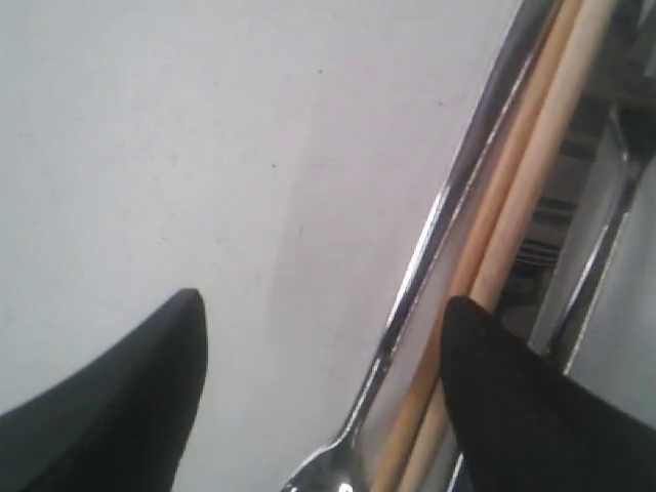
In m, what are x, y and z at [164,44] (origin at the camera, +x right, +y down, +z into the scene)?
(-0.052, -0.058, 0.164)

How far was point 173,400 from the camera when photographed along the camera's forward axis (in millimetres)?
92

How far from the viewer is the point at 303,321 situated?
165 mm

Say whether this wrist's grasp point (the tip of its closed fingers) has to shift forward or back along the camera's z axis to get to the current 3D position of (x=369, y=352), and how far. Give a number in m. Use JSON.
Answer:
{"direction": "forward", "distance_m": 0.044}

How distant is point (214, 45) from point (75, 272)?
0.091 meters

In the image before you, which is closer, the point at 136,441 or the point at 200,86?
the point at 136,441

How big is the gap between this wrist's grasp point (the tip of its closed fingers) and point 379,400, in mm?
53

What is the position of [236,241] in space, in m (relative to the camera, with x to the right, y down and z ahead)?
(-0.030, 0.006, 0.167)

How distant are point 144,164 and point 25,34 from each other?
0.058 meters

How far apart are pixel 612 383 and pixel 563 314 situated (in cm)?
2.7

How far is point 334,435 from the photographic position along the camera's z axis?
6.61 inches

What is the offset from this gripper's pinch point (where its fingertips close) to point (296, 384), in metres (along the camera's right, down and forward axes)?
(-0.009, 0.021, 0.048)

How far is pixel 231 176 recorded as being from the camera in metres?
0.165

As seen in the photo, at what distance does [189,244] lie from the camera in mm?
169

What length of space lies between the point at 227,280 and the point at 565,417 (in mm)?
119

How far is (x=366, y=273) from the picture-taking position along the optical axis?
16.1 centimetres

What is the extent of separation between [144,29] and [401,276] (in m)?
0.114

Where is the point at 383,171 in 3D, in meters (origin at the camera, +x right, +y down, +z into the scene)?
(0.018, -0.016, 0.158)

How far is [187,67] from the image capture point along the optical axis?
0.537 ft

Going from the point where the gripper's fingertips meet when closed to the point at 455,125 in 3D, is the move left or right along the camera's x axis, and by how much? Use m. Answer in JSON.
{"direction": "right", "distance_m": 0.040}

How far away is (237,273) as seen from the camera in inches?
6.59

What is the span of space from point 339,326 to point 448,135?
0.069 m

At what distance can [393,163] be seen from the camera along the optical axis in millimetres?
157

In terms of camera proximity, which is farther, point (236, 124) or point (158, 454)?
point (236, 124)

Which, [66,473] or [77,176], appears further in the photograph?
[77,176]
